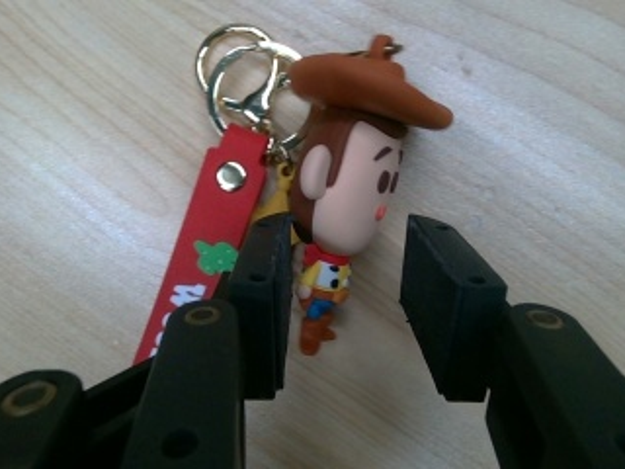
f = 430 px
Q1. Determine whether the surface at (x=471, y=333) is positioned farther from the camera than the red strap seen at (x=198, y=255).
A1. nope

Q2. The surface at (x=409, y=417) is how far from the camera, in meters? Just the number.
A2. 0.123

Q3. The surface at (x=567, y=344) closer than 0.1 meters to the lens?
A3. yep

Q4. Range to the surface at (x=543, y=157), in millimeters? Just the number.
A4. 118

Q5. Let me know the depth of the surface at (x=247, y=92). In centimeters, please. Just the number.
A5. 11.9

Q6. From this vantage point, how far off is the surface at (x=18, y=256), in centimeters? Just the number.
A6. 12.3

